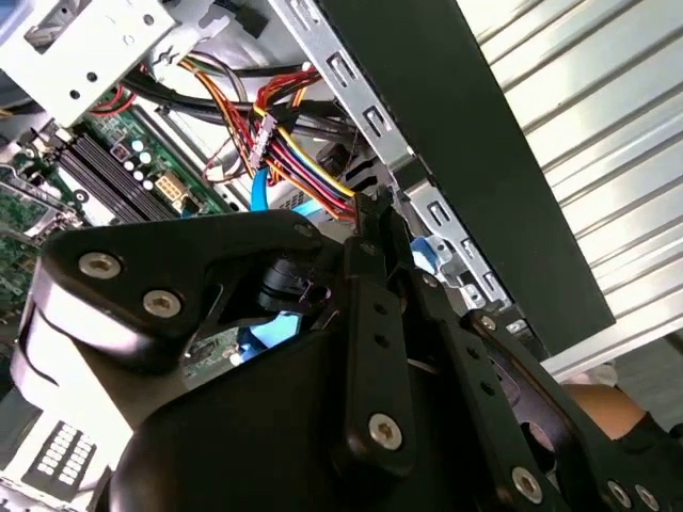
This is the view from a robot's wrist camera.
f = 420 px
3D dist point [625, 325] to point [187, 226] (mm): 484
point [346, 47] observed depth (mm): 141
point [187, 226] depth from viewpoint (mm): 92
